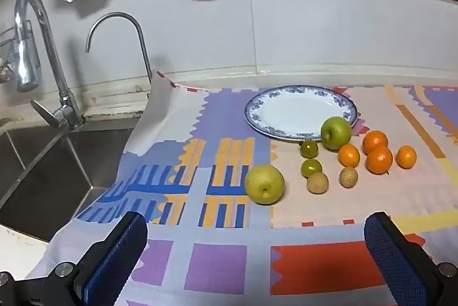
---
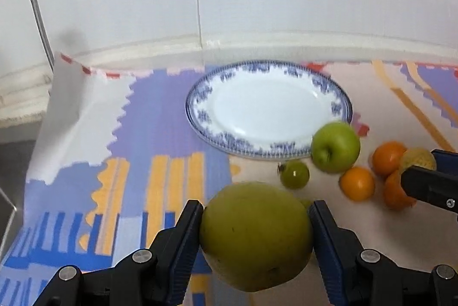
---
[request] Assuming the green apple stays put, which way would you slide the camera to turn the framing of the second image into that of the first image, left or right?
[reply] right
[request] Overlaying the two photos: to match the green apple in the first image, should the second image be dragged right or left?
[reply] left
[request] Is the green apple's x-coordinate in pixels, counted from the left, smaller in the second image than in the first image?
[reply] no
